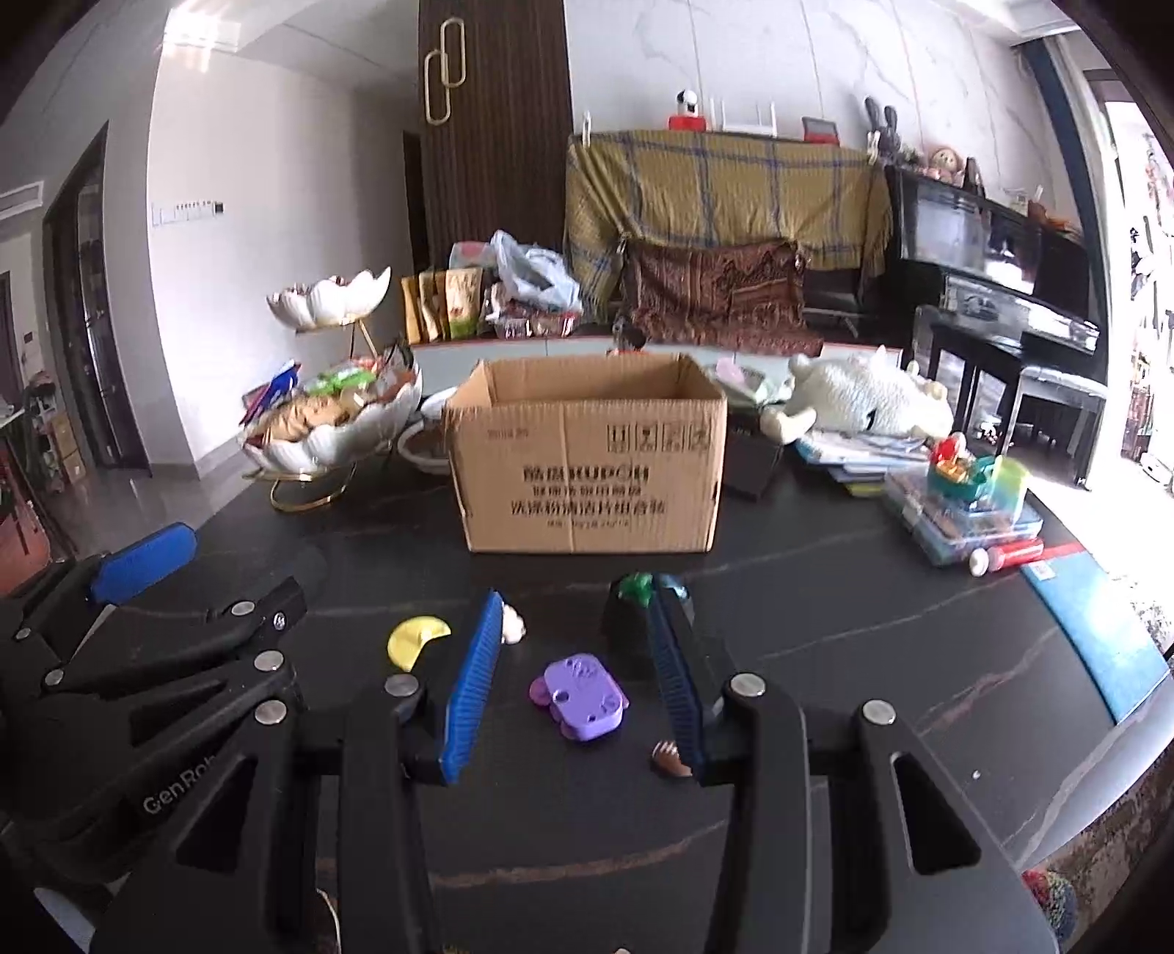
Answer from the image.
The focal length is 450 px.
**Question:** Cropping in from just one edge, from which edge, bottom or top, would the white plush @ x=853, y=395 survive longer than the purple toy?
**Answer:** Bottom.

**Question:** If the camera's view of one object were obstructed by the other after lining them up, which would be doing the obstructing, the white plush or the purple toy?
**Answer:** The purple toy.

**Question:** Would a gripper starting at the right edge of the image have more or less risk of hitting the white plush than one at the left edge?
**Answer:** More.

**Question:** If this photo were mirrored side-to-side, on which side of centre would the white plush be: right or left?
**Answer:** Left.

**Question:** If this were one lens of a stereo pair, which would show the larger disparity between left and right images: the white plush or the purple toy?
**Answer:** The purple toy.

